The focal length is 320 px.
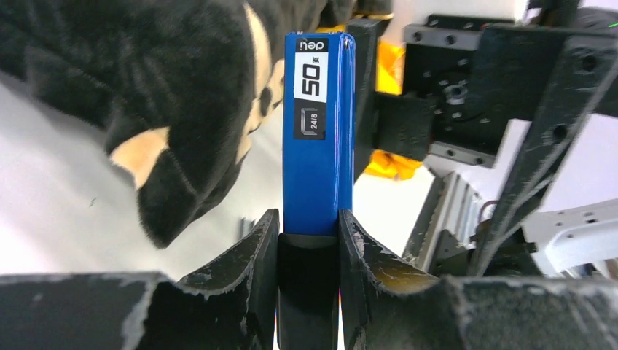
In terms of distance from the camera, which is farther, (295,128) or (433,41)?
(433,41)

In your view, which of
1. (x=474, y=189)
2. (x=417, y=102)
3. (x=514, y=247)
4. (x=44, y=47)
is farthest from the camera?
(x=474, y=189)

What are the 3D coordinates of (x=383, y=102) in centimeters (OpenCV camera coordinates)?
(5.0, -5.2, 22.4)

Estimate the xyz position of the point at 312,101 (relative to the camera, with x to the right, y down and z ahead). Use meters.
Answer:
(-0.001, -0.029, 0.121)

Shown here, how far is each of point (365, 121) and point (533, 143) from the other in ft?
0.307

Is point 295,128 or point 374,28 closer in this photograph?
point 295,128

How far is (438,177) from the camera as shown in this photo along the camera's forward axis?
0.697 m

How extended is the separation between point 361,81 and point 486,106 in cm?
7.7

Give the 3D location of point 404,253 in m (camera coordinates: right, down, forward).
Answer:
(0.139, 0.120, 0.487)

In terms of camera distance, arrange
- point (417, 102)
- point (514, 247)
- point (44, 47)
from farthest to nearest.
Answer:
1. point (514, 247)
2. point (44, 47)
3. point (417, 102)

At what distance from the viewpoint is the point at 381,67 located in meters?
0.635

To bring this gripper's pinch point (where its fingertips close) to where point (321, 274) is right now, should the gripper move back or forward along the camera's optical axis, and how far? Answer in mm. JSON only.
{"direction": "back", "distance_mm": 22}

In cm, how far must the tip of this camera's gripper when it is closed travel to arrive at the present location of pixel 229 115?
13.0

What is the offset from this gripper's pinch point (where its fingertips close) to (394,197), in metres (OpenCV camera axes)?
(0.141, 0.019, 0.397)

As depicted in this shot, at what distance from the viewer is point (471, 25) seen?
181 millimetres

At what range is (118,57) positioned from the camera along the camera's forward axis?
22.5cm

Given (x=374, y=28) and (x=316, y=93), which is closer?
(x=316, y=93)

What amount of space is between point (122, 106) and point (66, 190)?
107mm

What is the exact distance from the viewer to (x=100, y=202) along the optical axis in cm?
29.0

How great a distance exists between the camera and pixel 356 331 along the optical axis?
8.3 centimetres

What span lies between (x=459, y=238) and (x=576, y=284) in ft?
2.027

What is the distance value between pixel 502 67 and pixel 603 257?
320mm

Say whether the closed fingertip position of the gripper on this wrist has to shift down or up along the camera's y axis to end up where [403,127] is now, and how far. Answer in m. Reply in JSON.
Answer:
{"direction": "up", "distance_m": 0.054}

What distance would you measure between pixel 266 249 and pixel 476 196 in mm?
735

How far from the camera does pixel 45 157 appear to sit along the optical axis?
284mm

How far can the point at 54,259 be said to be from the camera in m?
0.250

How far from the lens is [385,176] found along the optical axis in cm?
55.3
